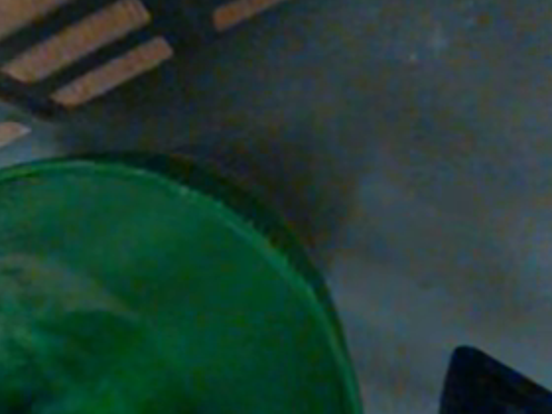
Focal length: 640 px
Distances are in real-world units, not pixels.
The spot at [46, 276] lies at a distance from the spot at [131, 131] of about 3 inches.
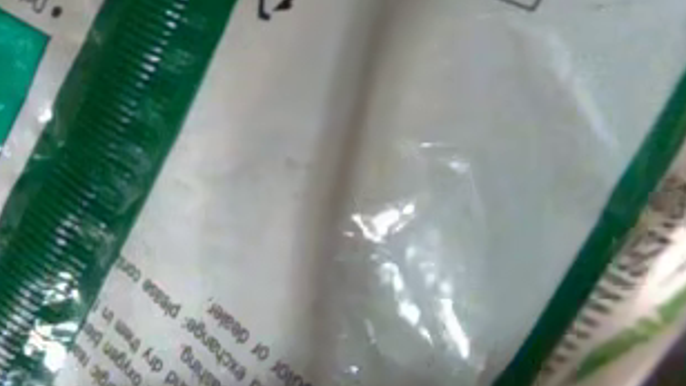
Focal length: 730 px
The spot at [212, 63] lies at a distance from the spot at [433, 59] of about 1 inch.
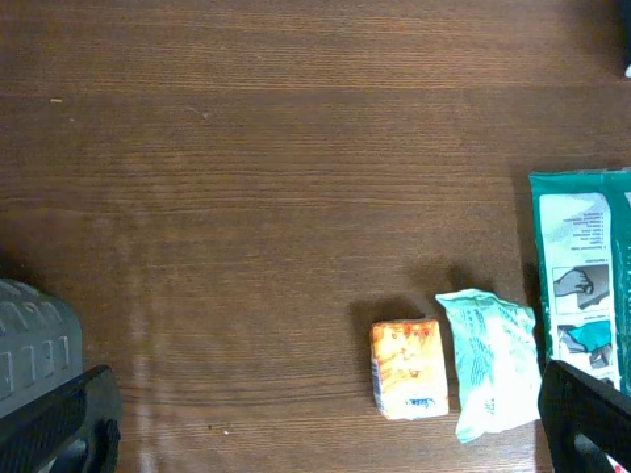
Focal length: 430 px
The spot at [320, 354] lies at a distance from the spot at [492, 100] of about 11 inches.
